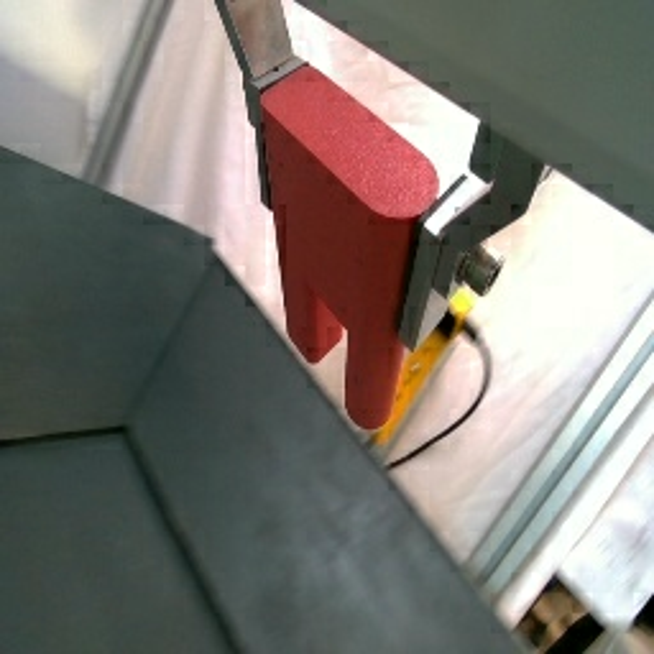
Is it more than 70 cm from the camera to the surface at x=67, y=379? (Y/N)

N

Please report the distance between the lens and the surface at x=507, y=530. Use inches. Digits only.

17.5

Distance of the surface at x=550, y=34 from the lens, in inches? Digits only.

2.2

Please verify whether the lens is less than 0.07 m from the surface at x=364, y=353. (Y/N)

N

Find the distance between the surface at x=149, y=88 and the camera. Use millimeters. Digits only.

845

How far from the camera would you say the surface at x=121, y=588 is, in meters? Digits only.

0.349

